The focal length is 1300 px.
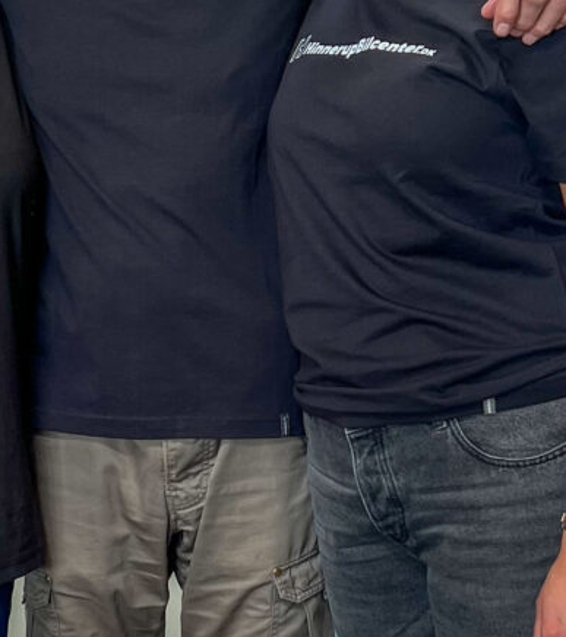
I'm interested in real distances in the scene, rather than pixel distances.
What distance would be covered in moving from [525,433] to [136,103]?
0.62 m

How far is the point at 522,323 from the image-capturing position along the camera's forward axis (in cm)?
145

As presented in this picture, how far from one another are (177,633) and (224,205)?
234cm

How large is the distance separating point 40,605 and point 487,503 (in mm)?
667

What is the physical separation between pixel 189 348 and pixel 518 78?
0.54m

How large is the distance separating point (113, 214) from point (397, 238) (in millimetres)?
396

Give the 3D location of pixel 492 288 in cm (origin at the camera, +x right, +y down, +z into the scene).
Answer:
(23, -3, 145)

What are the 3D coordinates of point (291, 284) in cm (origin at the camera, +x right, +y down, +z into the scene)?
(1, -4, 156)

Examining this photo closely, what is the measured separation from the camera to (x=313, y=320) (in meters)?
1.54

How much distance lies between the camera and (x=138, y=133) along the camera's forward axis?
1.63 metres

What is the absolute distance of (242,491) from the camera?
67.7 inches

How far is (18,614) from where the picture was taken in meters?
3.81

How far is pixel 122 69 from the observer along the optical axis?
164 centimetres

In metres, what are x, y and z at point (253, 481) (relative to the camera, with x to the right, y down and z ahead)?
(-0.04, 0.21, 1.72)

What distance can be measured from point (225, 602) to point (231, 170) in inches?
22.7

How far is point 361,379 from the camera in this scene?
1.50 meters

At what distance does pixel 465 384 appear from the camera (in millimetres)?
1455

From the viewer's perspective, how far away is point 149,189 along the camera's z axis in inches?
63.9
